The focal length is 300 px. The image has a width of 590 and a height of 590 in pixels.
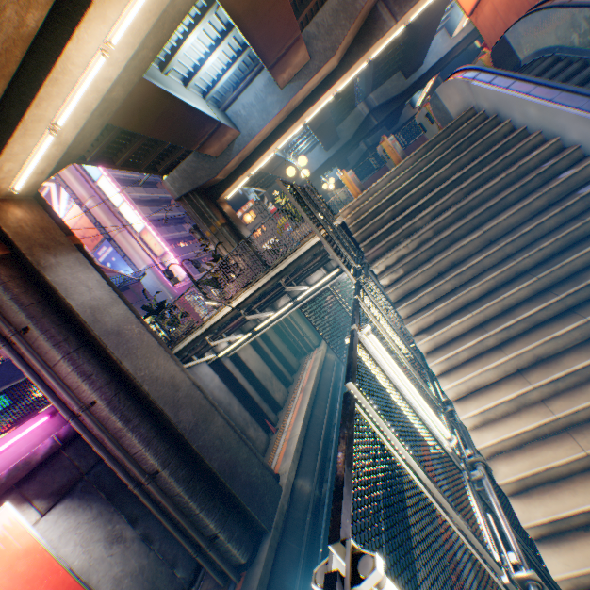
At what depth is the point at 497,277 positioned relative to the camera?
5031 mm

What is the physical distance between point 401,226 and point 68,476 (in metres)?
11.0

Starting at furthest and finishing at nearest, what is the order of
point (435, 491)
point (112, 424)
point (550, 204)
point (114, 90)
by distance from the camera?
point (114, 90) > point (112, 424) > point (550, 204) > point (435, 491)

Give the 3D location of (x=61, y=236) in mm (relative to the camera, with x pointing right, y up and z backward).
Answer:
(-7227, 1826, -9302)

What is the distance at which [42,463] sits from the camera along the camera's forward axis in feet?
26.3

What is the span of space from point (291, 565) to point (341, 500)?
9.92m

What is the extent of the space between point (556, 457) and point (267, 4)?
15.2 meters

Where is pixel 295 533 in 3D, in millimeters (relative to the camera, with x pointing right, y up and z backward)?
(8, -7542, -9549)

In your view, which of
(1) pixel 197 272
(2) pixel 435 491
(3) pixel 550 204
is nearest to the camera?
(2) pixel 435 491

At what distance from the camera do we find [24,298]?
783 cm

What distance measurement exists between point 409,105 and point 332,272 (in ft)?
195

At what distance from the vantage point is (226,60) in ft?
47.8

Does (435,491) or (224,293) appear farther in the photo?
(224,293)

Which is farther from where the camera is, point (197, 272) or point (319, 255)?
point (197, 272)

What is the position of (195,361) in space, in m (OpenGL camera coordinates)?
(-4.16, -2.77, -12.59)

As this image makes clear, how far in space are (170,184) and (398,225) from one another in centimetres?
1762

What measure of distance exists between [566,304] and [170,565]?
12.0 metres

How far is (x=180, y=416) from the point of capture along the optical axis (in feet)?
29.4

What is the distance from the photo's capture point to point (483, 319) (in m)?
4.92

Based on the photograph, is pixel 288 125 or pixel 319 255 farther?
pixel 288 125

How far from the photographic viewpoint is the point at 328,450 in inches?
504

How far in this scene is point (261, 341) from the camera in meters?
18.6

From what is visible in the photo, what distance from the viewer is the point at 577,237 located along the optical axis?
182 inches
